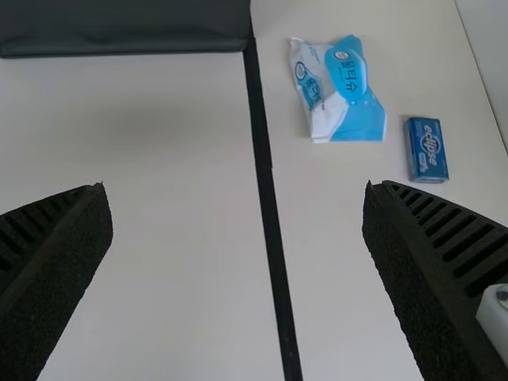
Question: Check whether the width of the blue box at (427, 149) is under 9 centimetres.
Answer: Yes.

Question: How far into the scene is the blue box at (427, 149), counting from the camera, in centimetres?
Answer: 43.0 centimetres.

